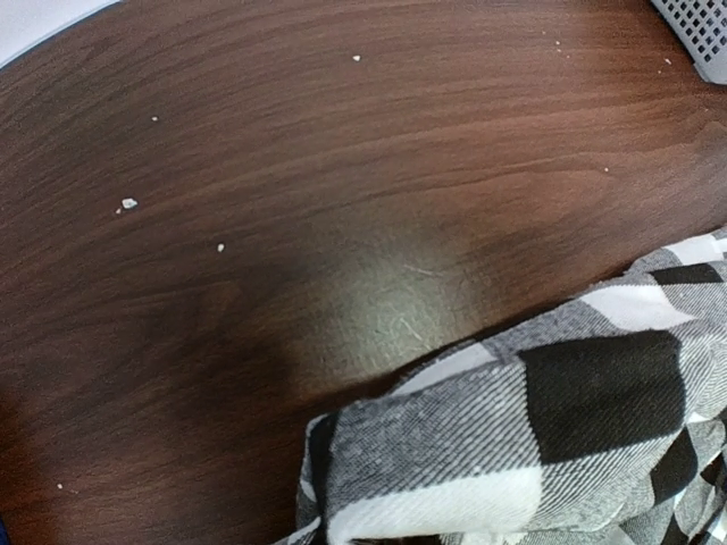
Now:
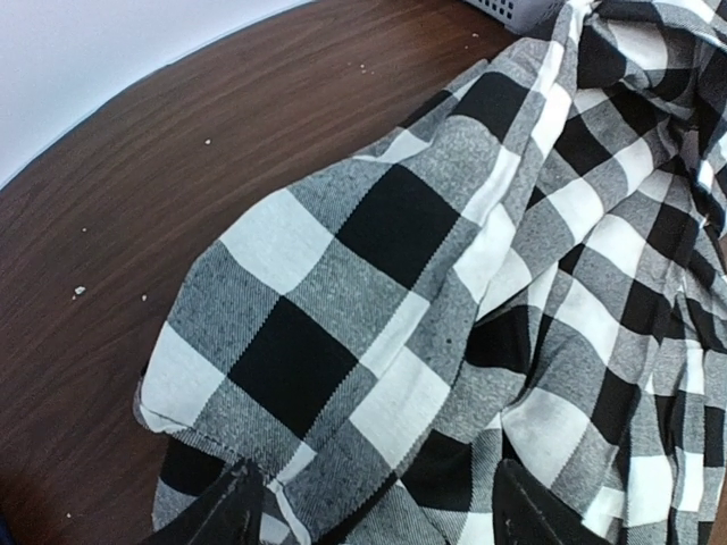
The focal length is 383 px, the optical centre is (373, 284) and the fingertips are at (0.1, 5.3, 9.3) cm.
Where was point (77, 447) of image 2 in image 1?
[86, 414]
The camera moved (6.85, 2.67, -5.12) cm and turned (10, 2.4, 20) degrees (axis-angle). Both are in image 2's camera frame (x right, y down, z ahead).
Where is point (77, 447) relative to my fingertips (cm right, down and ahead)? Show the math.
Same point in image 1: (86, 414)
Lens distortion: significant, but it mostly cancels in the depth
Without the rotation = (86, 414) rotated by (-10, -2.4, -20) degrees = (112, 609)
Disparity in y = 609 - 447 = 162 px
Pixels from centre = 609 - 284 = 325 px
Depth = (focal length × move down - pixels from centre × move ahead) / disparity = (383 × 2.67 - 325 × (-5.12)) / 162 = (1022.61 - (-1664)) / 162 = 2686.61 / 162 = 16.6 cm
Right of the camera ≈ -17.5 cm
Down from the camera ≈ 9.8 cm
Offset = (right, down, depth) - fingertips = (-17.5, 9.8, 16.6) - (0.1, 5.3, 9.3) = (-17.6, 4.5, 7.3) cm
Would closing now pinch that exact spot? no
